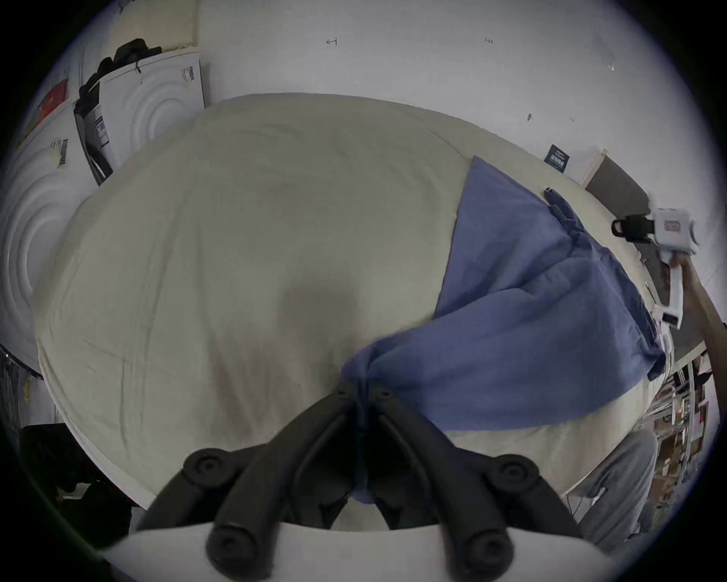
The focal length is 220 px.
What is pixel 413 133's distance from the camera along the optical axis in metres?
0.35

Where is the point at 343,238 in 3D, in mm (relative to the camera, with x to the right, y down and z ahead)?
(-16, -41, 161)

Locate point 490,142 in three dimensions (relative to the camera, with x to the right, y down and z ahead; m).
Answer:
(0.406, -0.483, 0.503)

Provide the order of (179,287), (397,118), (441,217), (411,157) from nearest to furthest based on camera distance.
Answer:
(179,287), (441,217), (411,157), (397,118)

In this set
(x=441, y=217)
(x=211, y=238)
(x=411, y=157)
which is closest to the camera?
(x=211, y=238)

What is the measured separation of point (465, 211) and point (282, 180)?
20.0cm

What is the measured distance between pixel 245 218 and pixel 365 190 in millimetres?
118

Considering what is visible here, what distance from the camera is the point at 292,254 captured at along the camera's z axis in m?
0.15

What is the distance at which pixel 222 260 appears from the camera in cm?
13.5

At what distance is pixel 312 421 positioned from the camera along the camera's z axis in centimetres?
6.9

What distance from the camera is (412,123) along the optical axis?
407 millimetres

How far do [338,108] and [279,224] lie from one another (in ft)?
1.62

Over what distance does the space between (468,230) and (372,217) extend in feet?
0.33

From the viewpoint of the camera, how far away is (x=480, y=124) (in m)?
0.72

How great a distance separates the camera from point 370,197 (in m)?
0.20

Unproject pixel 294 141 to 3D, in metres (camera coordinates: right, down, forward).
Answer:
(-0.103, -0.224, 0.257)

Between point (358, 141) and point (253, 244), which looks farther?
point (358, 141)

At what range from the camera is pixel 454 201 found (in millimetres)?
220

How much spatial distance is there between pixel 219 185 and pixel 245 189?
42 millimetres

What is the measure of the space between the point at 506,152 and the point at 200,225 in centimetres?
77.5

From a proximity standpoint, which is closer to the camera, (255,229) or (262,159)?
(255,229)

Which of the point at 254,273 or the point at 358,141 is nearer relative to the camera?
the point at 254,273

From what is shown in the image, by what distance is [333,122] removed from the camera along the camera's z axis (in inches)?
12.88
